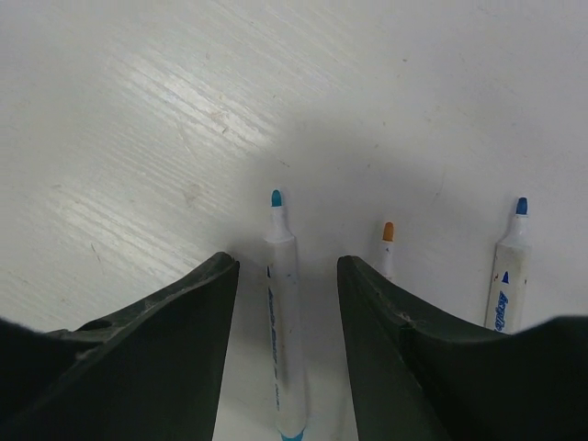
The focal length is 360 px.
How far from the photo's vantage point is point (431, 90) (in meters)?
0.14

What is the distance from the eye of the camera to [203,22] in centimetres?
13.7

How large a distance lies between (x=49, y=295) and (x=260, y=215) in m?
0.10

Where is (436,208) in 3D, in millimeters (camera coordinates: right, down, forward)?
(61, -4, 150)

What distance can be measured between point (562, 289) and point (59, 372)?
18.5cm

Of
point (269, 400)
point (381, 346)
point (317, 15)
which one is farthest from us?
point (269, 400)

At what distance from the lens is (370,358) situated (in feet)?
0.30

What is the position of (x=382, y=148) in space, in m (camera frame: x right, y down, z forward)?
(0.037, -0.028, 0.146)

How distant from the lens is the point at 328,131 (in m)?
0.14

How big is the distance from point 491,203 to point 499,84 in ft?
0.16

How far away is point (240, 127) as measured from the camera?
144 millimetres

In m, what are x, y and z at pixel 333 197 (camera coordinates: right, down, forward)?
(0.017, -0.008, 0.148)

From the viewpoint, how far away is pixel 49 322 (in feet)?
0.51

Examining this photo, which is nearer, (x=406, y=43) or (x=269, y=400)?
(x=406, y=43)

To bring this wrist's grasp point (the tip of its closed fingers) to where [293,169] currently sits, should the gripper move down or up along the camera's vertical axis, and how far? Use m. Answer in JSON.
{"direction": "up", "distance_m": 0.038}

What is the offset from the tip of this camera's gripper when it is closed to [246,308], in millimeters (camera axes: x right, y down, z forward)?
(-17, 20, 6)

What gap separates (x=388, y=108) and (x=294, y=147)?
40 mm

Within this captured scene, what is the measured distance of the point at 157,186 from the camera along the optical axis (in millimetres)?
146

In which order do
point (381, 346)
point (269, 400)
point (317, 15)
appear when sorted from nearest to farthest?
point (381, 346) < point (317, 15) < point (269, 400)

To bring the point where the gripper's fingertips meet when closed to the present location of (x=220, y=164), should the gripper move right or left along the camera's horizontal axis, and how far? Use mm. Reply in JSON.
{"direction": "left", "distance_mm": 26}

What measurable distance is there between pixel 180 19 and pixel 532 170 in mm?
154

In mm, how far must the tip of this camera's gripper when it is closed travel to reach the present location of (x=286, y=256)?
5

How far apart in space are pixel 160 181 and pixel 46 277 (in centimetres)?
6.5

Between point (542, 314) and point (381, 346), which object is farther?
point (542, 314)

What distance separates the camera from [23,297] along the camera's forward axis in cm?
15.2

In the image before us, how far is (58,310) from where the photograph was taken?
0.504ft
